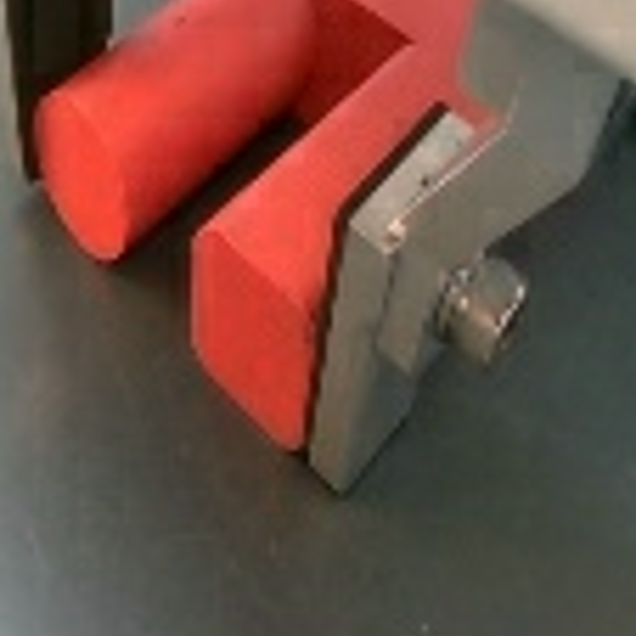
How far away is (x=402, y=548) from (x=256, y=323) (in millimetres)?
33

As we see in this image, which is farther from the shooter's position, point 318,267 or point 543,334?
point 543,334

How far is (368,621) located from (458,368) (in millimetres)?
40

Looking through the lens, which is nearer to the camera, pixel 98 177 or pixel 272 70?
pixel 98 177

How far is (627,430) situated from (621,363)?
1.1 centimetres

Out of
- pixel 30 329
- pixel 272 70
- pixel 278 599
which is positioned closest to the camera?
pixel 278 599

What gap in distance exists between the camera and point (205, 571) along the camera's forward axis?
12.4 cm

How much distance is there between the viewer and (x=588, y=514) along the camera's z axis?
13.9cm

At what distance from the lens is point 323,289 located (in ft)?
0.415

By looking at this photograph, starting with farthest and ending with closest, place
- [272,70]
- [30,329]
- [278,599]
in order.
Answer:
[272,70], [30,329], [278,599]

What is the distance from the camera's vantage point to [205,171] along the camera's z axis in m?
0.159

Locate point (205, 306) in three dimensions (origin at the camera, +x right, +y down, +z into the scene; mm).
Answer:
(-18, -1, 139)

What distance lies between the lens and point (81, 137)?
14.5cm

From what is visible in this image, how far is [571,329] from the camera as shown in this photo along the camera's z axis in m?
0.159

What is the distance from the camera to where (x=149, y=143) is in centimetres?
14.8

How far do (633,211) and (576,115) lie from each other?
0.085 m

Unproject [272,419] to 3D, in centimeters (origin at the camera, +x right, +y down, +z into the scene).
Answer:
(-0.7, 1.2, 13.6)

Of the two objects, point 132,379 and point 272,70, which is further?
point 272,70

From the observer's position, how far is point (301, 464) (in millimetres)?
137

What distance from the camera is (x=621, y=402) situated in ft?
0.497

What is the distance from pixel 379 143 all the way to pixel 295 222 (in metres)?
0.020

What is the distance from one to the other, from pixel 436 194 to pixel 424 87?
0.159 ft

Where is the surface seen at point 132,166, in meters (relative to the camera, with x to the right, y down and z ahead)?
(-0.031, -0.019, 0.145)
